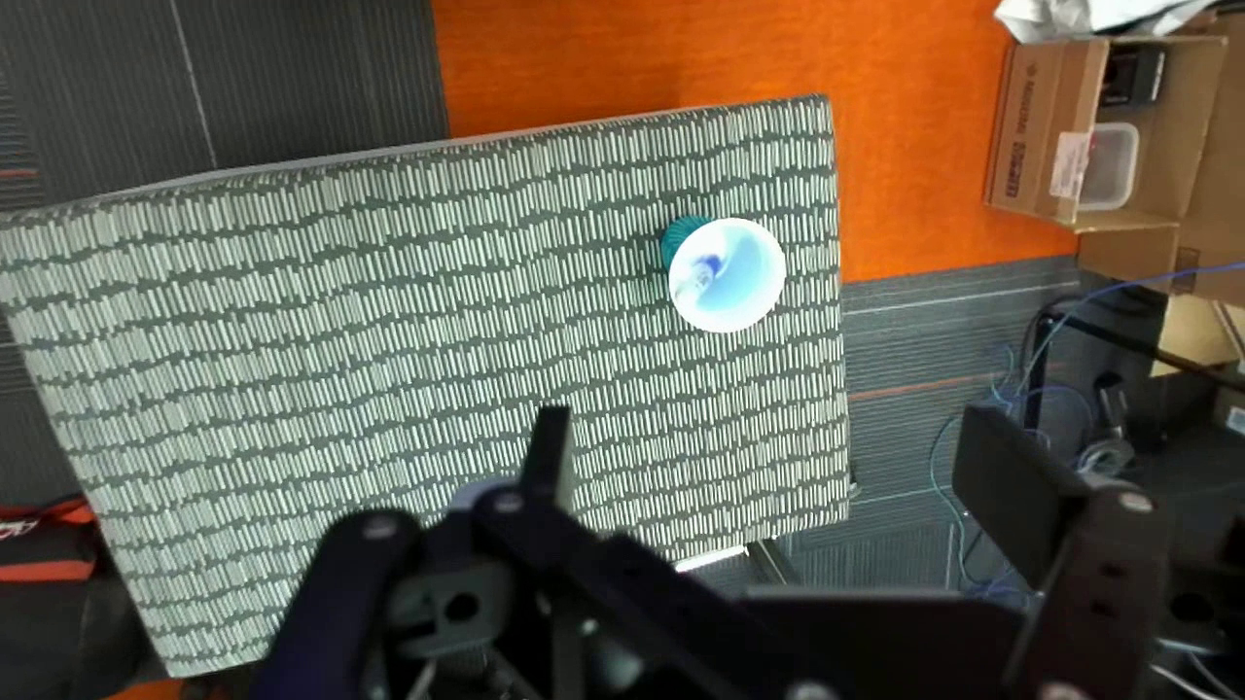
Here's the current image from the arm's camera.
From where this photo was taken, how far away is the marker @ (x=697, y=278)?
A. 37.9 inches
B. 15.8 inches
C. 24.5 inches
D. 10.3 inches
C
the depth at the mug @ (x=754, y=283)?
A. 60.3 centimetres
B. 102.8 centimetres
A
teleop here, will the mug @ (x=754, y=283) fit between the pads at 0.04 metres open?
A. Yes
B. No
B
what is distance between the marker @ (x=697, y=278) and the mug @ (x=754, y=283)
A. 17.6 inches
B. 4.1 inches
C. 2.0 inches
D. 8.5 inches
C
